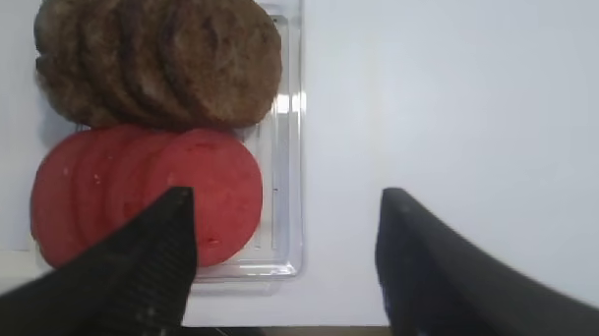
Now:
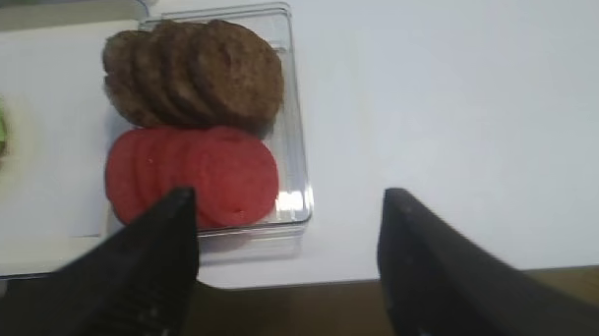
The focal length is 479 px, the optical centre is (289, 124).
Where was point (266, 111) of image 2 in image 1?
[255, 110]
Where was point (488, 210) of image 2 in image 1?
[507, 260]
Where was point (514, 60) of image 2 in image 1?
[568, 72]
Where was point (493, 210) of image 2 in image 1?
[513, 260]
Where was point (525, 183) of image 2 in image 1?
[555, 230]
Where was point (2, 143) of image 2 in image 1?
out of view
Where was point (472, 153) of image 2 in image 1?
[500, 187]
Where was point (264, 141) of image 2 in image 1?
[249, 144]
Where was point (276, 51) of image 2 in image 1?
[275, 22]
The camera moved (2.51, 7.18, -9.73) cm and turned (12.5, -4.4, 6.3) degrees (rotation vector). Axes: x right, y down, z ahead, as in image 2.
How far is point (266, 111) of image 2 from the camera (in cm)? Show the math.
In image 1: (255, 110)
Lens distortion: small
With the camera's turn undone = (255, 110) rotated by (-12.5, 4.4, -6.3) degrees = (296, 217)
Disparity in y = 217 − 111 = 106 px
Pixels from centre = 217 − 124 = 93 px
Depth = (focal length × move down − pixels from centre × move ahead) ÷ disparity = (479 × 7.18 − 93 × (-9.73)) ÷ 106 = (3439.22 − (-904.89)) ÷ 106 = 4344.11 ÷ 106 = 41.0 cm
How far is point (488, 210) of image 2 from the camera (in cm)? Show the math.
In image 1: (507, 260)
Lens distortion: small
With the camera's turn undone = (507, 260) rotated by (-12.5, 4.4, -6.3) degrees = (597, 360)
Disparity in y = 360 − 210 = 150 px
Pixels from centre = 360 − 124 = 236 px
Depth = (focal length × move down − pixels from centre × move ahead) ÷ disparity = (479 × 7.18 − 236 × (-9.73)) ÷ 150 = (3439.22 − (-2296.28)) ÷ 150 = 5735.5 ÷ 150 = 38.2 cm
